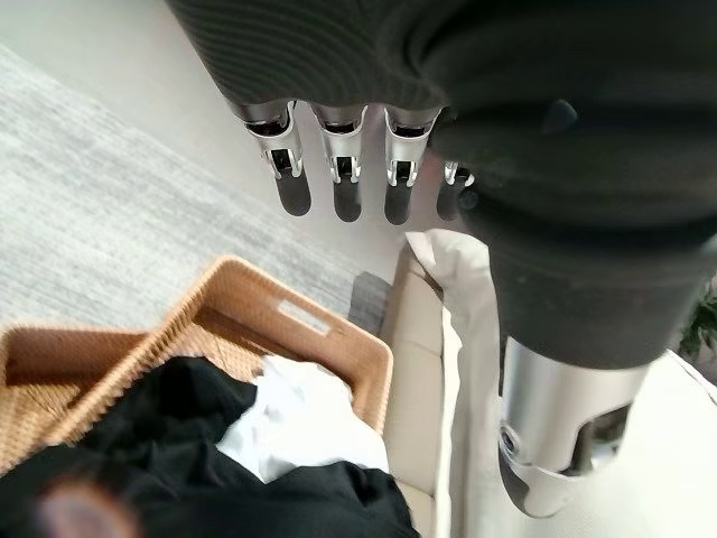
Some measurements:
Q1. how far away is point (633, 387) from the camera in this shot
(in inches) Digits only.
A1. 2.7

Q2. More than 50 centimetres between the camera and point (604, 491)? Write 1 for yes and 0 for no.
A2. 0

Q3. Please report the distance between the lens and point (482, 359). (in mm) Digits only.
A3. 525

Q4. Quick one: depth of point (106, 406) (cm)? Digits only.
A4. 30.0

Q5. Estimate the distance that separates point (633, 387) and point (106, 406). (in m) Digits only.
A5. 0.372

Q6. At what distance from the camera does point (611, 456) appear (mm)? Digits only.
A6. 81

